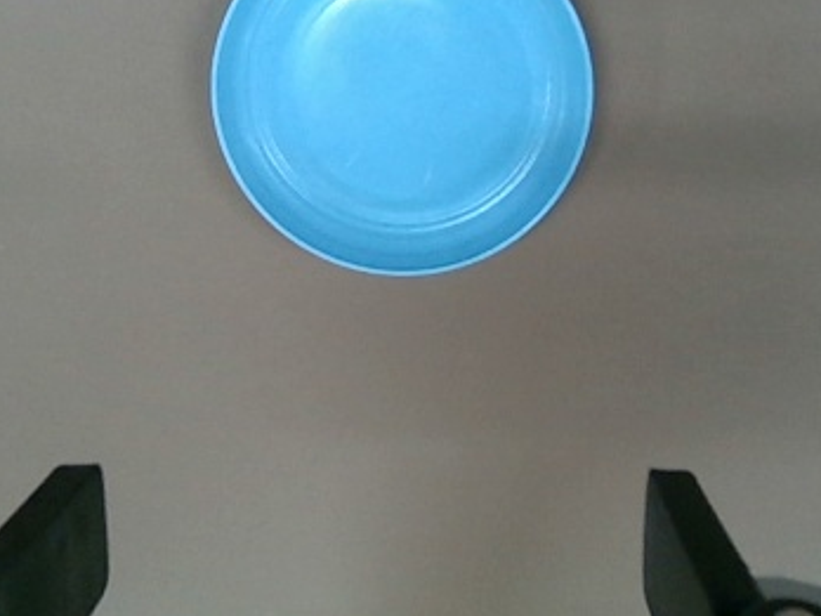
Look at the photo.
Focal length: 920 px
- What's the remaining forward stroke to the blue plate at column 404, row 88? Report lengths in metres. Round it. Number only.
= 0.34
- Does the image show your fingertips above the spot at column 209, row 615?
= Yes.
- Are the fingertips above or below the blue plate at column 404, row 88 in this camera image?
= Below.
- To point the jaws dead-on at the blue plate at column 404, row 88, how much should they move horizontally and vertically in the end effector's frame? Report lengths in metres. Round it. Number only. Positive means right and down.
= (-0.01, -0.08)
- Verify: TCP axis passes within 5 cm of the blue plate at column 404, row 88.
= No.
